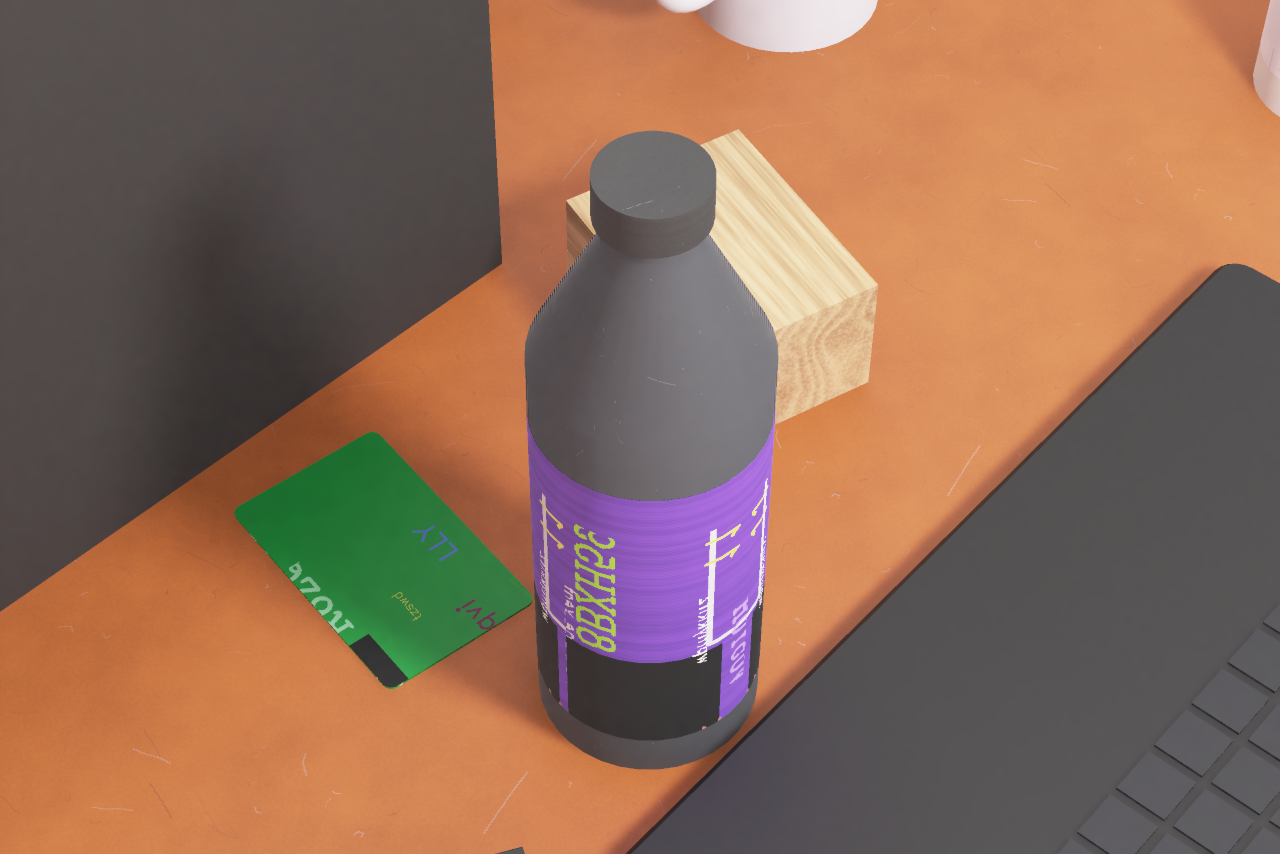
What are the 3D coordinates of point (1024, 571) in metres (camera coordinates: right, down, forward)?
(0.115, 0.043, 0.792)

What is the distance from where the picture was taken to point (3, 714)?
772mm

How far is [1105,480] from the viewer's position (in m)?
0.815

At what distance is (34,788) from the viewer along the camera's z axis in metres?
0.756

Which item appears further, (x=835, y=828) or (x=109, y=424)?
(x=109, y=424)

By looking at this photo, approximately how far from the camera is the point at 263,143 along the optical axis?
0.764 meters

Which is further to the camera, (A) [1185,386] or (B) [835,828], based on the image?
(A) [1185,386]

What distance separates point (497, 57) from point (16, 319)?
27.9cm

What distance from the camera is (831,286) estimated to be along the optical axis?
0.822 metres

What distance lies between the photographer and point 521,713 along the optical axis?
773mm

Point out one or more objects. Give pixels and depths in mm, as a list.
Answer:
- bottle [650, 468]: 658 mm

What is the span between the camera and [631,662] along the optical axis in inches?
28.38

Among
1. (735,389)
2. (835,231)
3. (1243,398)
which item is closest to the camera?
(735,389)

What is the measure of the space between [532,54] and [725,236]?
0.520ft

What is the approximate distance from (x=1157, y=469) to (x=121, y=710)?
0.321m

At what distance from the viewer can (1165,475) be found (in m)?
0.816

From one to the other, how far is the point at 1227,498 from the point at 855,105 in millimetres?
215

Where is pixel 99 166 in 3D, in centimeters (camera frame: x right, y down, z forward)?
(-14.6, -7.0, 71.8)
